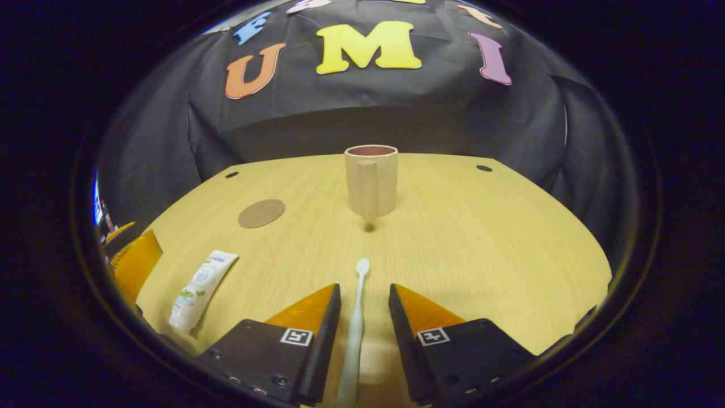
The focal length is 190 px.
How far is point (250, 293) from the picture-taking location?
0.155 meters

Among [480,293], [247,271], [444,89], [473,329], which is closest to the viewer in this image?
[473,329]

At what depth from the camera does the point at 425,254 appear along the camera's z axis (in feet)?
0.675

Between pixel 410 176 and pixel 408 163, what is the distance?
0.361 ft

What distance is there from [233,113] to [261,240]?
71.5 centimetres

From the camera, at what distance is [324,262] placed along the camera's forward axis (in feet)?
0.666

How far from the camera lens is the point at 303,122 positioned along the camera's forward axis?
0.544 meters

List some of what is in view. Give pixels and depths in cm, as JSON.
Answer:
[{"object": "toothbrush", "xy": [354, 334], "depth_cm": 11.9}]

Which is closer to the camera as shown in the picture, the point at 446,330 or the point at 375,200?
the point at 446,330

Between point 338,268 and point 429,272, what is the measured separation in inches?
4.01

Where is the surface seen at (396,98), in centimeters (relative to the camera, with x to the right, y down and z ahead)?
(10.2, -40.6, 47.4)

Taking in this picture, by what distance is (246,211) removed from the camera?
305 millimetres

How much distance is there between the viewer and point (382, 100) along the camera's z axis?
19.06 inches

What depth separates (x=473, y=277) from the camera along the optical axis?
165 millimetres

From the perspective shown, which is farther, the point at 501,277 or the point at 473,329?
the point at 501,277

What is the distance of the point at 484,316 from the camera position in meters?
0.119

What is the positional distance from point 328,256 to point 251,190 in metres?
0.328

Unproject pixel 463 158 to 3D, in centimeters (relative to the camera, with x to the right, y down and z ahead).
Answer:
(35.4, -20.8, 55.8)
